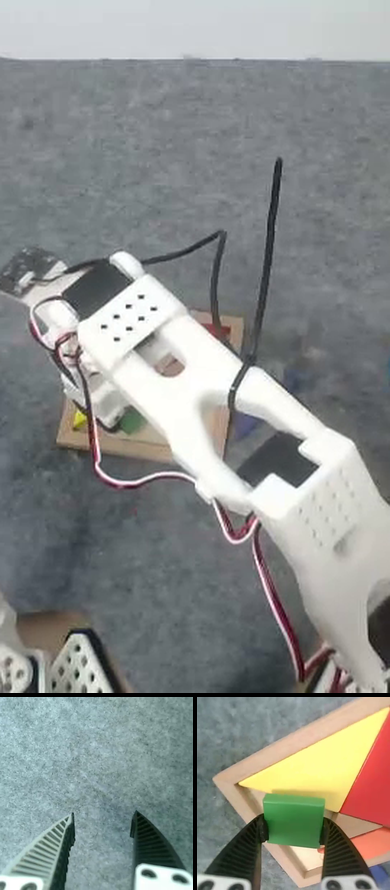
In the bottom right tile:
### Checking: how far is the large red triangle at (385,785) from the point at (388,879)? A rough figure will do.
4 inches.

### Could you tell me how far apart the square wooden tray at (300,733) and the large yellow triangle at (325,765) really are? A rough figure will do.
1 inch.

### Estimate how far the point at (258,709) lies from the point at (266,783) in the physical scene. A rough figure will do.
2 inches.

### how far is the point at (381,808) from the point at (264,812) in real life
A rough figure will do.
3 inches.

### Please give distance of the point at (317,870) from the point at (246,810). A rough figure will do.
3 inches.

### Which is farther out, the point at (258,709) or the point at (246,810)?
The point at (246,810).

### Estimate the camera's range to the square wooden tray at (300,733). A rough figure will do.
4 inches.

